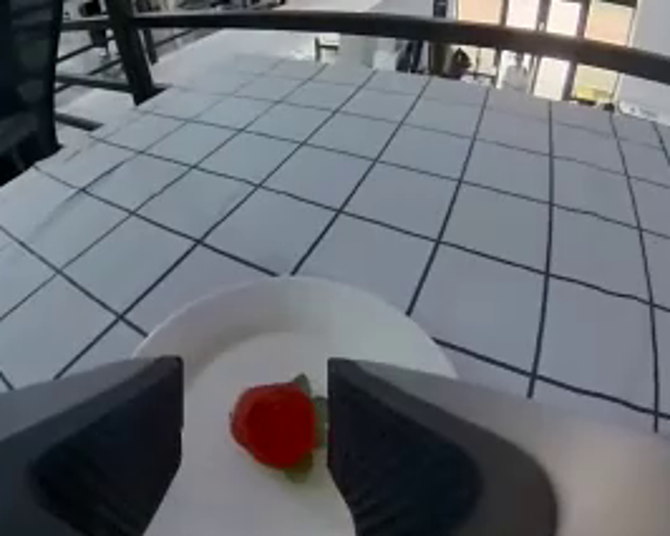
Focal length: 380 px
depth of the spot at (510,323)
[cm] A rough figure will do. approx. 21cm
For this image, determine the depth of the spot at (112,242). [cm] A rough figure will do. approx. 24cm
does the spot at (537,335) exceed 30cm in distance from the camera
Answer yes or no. no
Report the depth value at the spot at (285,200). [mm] approx. 273mm
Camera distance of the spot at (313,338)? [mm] approx. 205mm
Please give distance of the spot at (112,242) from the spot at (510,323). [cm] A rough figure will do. approx. 25cm
